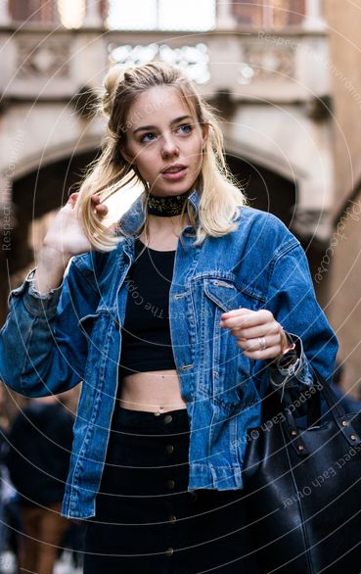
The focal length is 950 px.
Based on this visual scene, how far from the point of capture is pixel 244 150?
11.8 m

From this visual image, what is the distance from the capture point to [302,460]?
175 centimetres

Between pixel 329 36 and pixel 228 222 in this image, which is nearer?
pixel 228 222

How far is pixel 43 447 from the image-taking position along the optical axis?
636 cm

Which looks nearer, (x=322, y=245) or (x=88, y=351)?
(x=88, y=351)

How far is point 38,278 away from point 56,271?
0.04m

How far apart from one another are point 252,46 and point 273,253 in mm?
10378

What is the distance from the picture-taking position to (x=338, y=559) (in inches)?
68.9

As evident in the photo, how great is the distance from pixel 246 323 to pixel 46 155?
1087 centimetres

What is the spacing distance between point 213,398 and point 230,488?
163 mm

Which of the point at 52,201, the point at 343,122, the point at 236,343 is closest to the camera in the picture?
the point at 236,343

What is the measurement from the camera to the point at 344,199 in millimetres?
10862

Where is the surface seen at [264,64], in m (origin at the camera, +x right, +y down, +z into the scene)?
(1.05, -2.79, 11.78)

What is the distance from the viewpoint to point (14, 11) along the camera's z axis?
1247 centimetres

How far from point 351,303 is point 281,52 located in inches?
134

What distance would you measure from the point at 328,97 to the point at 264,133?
1.18 m

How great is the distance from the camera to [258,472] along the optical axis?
1725mm

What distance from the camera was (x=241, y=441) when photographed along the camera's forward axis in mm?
1761

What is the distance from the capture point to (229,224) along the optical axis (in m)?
1.87

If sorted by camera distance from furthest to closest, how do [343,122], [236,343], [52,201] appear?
[52,201], [343,122], [236,343]

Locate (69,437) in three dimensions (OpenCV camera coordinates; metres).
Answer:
(-0.73, 0.99, 6.35)

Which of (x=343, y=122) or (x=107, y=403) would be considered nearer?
(x=107, y=403)

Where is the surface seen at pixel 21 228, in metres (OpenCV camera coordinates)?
(-2.50, -0.92, 14.95)
